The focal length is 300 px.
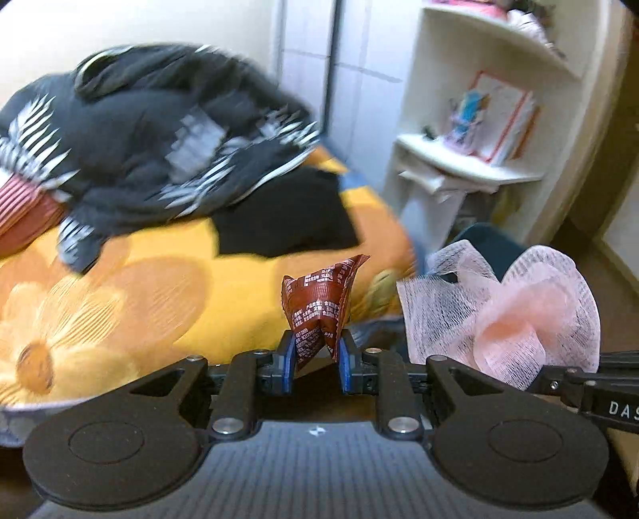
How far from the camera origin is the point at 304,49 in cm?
112.3

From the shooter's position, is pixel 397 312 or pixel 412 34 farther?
pixel 412 34

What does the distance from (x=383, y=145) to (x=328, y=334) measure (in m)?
0.885

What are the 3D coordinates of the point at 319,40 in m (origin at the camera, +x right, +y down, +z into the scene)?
(0.015, -0.956, 1.001)

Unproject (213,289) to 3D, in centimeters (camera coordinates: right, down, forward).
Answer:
(-13.9, 3.0, 39.1)

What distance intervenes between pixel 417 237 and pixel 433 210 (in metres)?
0.124

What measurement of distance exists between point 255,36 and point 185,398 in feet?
5.924

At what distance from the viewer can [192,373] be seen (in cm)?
8.3

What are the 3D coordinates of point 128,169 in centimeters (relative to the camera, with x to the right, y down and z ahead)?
(-33.5, -17.3, 43.7)

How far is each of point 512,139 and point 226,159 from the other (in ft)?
2.668

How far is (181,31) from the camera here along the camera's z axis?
1.063m

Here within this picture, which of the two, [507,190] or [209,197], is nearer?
[209,197]

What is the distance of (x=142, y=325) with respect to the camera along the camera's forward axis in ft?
1.099

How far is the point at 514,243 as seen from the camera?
436 millimetres

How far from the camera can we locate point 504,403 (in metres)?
0.059

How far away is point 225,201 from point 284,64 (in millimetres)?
1292

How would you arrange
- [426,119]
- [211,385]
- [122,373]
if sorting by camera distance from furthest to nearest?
[426,119] → [122,373] → [211,385]

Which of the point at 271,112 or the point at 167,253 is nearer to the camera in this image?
the point at 167,253

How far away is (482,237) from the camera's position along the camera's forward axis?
47.0 cm

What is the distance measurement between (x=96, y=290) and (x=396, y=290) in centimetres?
47.6

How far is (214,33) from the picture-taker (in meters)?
1.160

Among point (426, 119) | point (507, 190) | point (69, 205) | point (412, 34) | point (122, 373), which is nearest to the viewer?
point (122, 373)

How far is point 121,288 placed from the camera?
0.363 meters
